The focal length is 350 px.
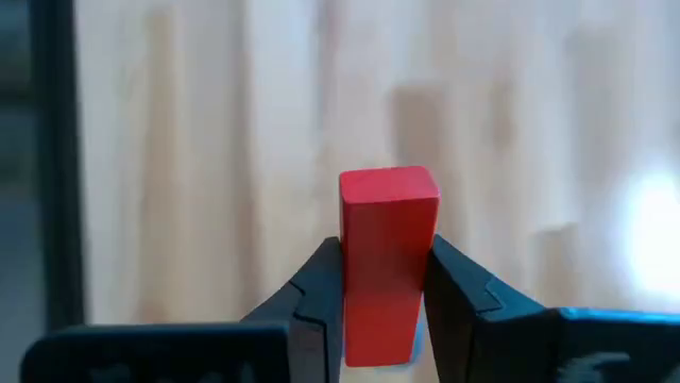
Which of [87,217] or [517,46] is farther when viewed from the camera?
[517,46]

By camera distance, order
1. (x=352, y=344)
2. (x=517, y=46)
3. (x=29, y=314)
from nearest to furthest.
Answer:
(x=352, y=344)
(x=29, y=314)
(x=517, y=46)

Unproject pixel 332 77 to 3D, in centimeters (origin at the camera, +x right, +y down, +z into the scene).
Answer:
(-0.9, -7.2, 21.6)

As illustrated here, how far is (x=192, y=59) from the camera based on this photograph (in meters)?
0.202

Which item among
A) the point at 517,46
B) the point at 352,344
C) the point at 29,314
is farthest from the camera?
the point at 517,46

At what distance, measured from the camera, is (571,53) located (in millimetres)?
246

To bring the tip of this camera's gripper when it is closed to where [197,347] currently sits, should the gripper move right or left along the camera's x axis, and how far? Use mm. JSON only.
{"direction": "left", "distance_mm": 26}

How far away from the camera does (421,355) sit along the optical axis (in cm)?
22.3

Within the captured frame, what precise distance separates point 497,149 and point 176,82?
20.8 cm

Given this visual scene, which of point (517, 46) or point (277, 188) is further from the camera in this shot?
point (517, 46)

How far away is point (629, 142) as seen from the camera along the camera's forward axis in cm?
25.2

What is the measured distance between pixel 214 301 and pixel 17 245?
0.355 feet

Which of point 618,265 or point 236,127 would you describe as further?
point 618,265

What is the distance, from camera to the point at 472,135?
0.758 feet

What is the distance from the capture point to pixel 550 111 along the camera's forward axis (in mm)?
242

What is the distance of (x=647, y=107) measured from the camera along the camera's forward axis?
0.256 m

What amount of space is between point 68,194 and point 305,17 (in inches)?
6.74

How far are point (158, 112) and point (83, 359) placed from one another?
0.192 meters

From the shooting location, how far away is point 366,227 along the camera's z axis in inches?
3.34

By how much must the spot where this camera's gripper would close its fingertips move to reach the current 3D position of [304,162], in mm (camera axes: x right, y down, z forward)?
(-36, -37, 102)

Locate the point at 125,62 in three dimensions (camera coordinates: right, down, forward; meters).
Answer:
(-0.127, -0.075, 0.196)

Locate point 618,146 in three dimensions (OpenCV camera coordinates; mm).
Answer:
(200, -34, 251)

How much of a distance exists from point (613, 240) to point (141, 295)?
316 millimetres

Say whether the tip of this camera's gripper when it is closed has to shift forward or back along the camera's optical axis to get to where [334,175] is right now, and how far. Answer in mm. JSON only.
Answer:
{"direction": "forward", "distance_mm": 105}

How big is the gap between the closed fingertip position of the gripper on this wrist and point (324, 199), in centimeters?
10.8

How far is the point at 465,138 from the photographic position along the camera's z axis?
9.07 inches
